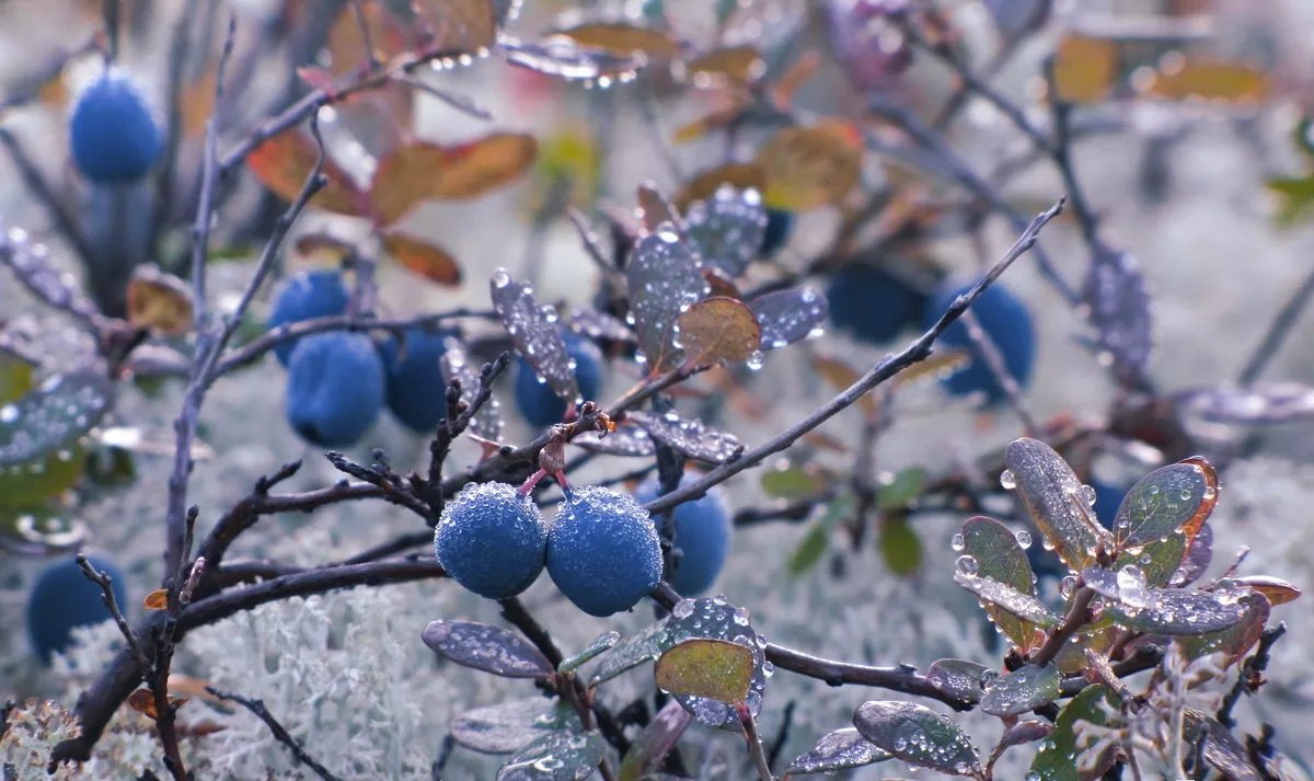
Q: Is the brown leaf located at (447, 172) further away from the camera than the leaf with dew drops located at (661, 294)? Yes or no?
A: yes
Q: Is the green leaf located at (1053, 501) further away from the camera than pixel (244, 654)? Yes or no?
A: no
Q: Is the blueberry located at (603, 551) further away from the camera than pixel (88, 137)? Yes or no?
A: no
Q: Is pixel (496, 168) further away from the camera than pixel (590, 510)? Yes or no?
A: yes
